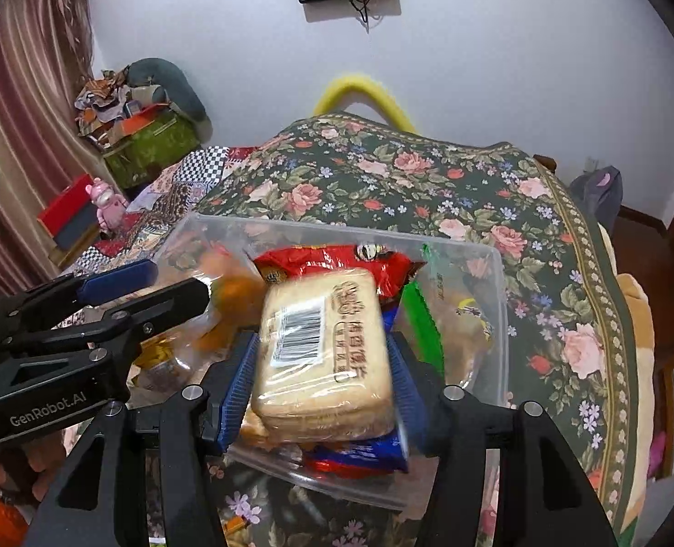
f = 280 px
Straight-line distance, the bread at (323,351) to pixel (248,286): 0.070 m.
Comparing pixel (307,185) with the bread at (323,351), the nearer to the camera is the bread at (323,351).
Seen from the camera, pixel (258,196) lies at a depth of 0.363 m.
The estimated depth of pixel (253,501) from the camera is 0.139 m.
